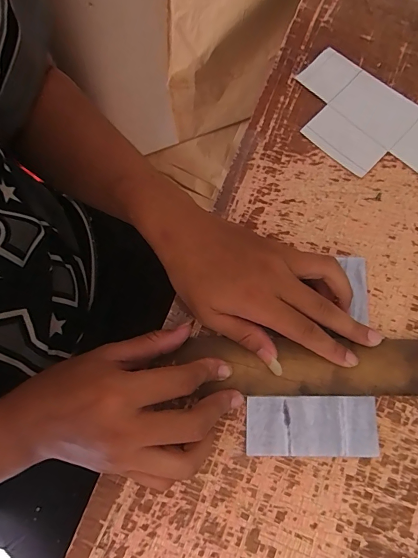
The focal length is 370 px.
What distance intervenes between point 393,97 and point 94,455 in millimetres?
430

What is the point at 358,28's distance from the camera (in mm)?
414

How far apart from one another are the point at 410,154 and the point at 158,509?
39.0 cm

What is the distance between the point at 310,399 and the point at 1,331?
0.880 feet

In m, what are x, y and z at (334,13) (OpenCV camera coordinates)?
(0.141, -0.290, 0.418)

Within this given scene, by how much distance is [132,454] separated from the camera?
24.7 centimetres

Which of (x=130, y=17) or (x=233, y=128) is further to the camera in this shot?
(x=233, y=128)

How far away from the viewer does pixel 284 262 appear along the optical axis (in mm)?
286

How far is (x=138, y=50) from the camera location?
0.996m

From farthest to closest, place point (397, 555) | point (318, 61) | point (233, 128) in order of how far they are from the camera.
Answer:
point (233, 128)
point (318, 61)
point (397, 555)

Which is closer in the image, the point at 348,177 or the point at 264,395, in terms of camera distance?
the point at 264,395

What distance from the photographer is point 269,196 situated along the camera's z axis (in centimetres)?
35.5

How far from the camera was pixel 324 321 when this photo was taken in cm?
28.4

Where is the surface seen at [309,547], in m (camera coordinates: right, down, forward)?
(0.077, 0.204, 0.261)

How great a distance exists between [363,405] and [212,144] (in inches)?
42.19

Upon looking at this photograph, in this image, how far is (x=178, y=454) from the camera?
0.816 feet

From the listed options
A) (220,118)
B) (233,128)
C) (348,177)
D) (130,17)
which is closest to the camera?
(348,177)

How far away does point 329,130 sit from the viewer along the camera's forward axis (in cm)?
37.1

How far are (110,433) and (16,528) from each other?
0.329 m

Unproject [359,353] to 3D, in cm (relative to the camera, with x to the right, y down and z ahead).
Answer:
(12.7, 6.3, 29.4)

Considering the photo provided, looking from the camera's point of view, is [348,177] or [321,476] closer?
[321,476]

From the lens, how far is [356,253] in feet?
1.089

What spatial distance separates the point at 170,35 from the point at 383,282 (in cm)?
81.8
